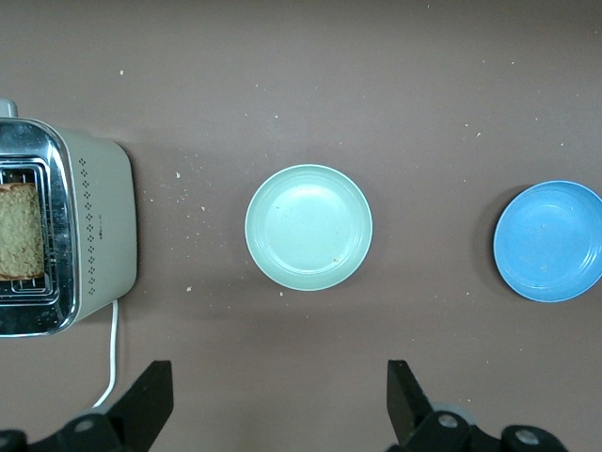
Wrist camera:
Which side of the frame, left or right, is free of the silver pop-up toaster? right
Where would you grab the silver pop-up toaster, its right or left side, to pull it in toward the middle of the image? right
